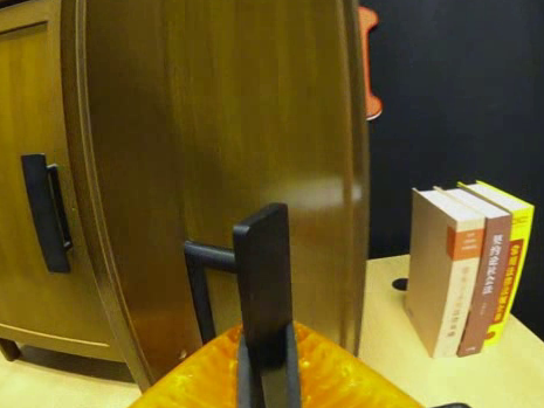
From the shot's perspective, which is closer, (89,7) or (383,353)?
(89,7)

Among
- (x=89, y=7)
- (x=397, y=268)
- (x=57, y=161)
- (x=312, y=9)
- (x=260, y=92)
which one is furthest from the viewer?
(x=397, y=268)

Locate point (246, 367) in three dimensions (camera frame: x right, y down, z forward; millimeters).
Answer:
(-8, 62, 113)

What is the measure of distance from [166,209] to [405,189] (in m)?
0.952

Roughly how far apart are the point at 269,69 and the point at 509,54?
3.392 feet

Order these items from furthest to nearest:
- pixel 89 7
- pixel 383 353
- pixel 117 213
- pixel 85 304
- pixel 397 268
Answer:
1. pixel 397 268
2. pixel 383 353
3. pixel 85 304
4. pixel 117 213
5. pixel 89 7

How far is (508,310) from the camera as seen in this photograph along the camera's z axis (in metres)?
0.527

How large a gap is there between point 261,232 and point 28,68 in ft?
1.216

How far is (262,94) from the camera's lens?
223 millimetres

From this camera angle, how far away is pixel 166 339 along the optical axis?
0.168 metres

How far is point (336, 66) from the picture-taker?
0.334 meters

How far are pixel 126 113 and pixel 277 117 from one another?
0.125 metres

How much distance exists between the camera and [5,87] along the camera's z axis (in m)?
0.327

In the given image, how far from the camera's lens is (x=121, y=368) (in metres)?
0.563

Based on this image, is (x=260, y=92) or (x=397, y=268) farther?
(x=397, y=268)

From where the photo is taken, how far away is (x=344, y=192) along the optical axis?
0.385m

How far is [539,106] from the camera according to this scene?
898mm

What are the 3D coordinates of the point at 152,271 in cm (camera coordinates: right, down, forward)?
(-5.2, 3.5, 15.9)

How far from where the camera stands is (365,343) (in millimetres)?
659

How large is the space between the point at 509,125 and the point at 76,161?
45.20 inches

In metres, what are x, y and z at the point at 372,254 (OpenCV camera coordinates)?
(0.295, 0.174, 1.075)

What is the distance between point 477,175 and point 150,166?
3.495 ft

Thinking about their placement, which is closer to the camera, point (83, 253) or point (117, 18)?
point (117, 18)
